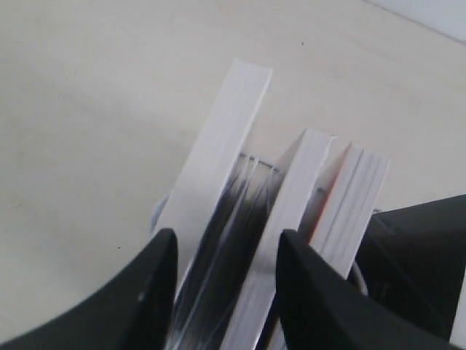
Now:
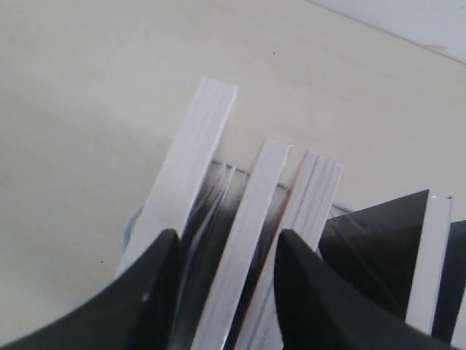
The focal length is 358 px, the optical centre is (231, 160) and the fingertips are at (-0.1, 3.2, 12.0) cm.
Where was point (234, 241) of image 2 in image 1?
[269, 237]
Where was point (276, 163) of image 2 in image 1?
[317, 156]
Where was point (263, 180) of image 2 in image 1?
[302, 173]
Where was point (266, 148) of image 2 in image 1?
[306, 139]
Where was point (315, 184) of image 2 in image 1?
[359, 181]
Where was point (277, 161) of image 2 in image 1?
[318, 154]
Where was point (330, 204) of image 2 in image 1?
[375, 202]
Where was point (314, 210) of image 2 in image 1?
[357, 208]
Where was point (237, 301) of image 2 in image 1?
[270, 303]
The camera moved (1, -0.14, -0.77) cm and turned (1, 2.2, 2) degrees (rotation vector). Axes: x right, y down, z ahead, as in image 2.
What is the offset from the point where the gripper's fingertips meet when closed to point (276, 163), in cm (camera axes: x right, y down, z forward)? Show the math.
In image 1: (317, 156)
Lens distortion: small
Without the rotation = (317, 156) rotated by (-1, -2.2, -2) degrees = (302, 160)
Shift in x = 302 - 276 = 26 px
Pixels from centre = 302 - 231 = 71 px
Depth = (focal length * move right - pixels from centre * move ahead) / shift = (358 * 1 - 71 * (-0.77)) / 26 = (358 - (-54.67)) / 26 = 412.67 / 26 = 15.9 cm
Right of the camera = (x - centre x) * depth / focal length = (276 - 231) * 15.9 / 358 = 2.0 cm
Down from the camera = (y - centre y) * depth / focal length = (163 - 160) * 15.9 / 358 = 0.1 cm
Offset = (right, down, depth) - fingertips = (2.0, 0.1, 15.9) - (-0.1, 3.2, 12.0) = (2.1, -3.1, 3.9) cm
Between the fingers? no
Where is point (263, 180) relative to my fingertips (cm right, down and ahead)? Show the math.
In image 1: (302, 173)
Lens distortion: small
Without the rotation = (302, 173) rotated by (-1, -2.2, -2) degrees = (288, 177)
Shift in x = 288 - 263 = 25 px
Pixels from centre = 288 - 231 = 57 px
Depth = (focal length * move right - pixels from centre * move ahead) / shift = (358 * 1 - 57 * (-0.77)) / 25 = (358 - (-43.89)) / 25 = 401.89 / 25 = 16.1 cm
Right of the camera = (x - centre x) * depth / focal length = (263 - 231) * 16.1 / 358 = 1.4 cm
Down from the camera = (y - centre y) * depth / focal length = (180 - 160) * 16.1 / 358 = 0.9 cm
Offset = (right, down, depth) - fingertips = (1.4, 0.9, 16.1) - (-0.1, 3.2, 12.0) = (1.5, -2.3, 4.1) cm
Between the fingers? no
